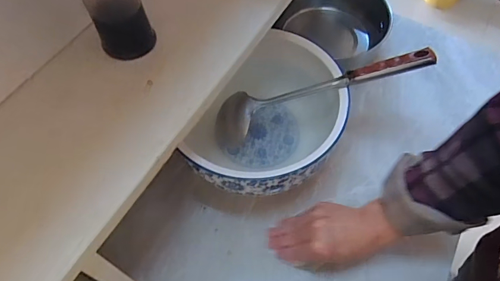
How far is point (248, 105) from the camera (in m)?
0.554
